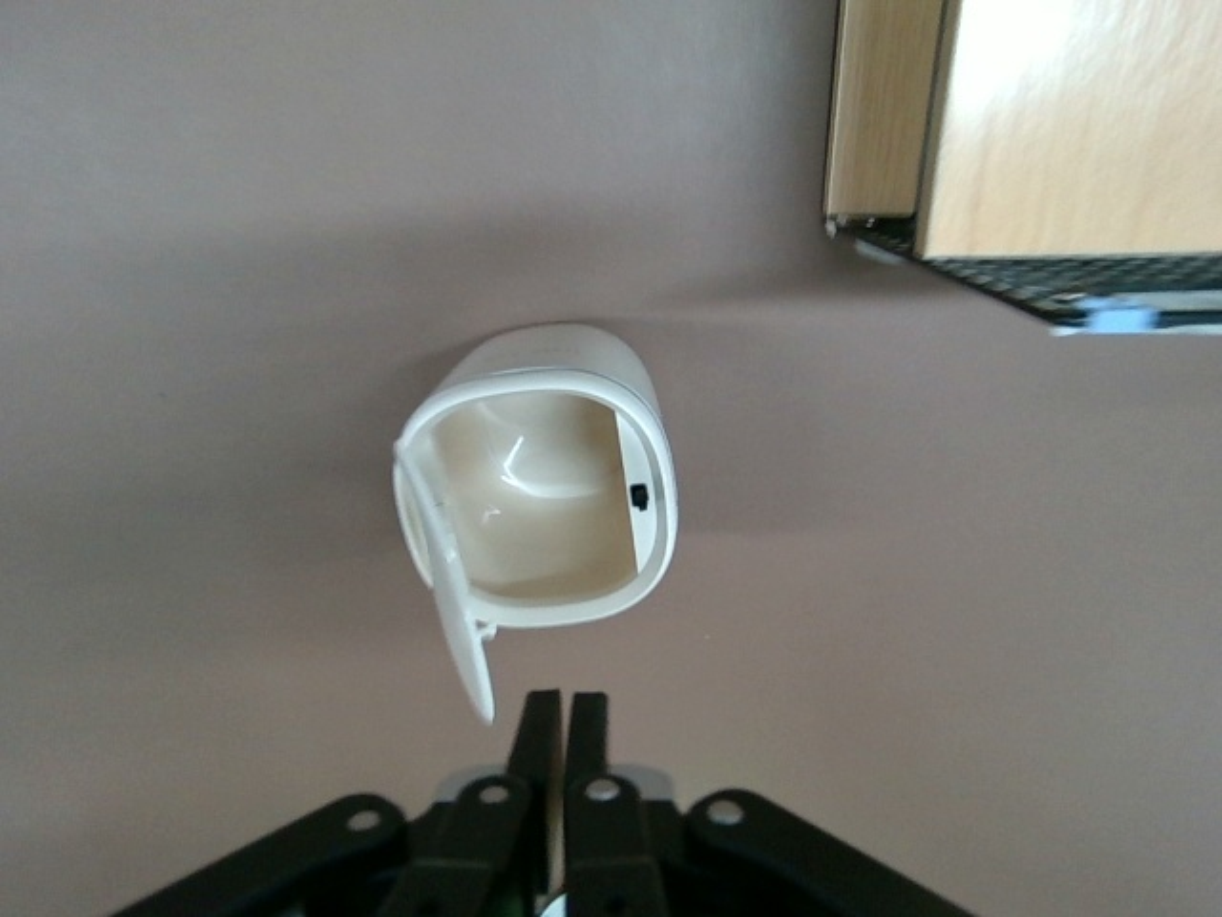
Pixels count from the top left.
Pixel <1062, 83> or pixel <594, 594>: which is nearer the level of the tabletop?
pixel <594, 594>
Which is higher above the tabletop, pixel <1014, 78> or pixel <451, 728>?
pixel <1014, 78>
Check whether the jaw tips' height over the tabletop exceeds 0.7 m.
no
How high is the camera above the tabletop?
0.46 m
